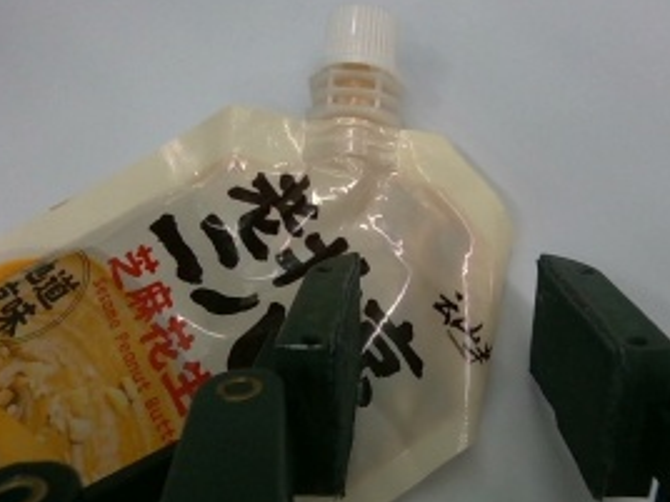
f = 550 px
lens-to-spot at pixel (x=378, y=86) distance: 12.3 centimetres
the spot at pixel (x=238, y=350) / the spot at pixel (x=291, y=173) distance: 4.3 centimetres
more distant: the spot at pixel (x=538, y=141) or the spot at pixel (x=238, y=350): the spot at pixel (x=538, y=141)
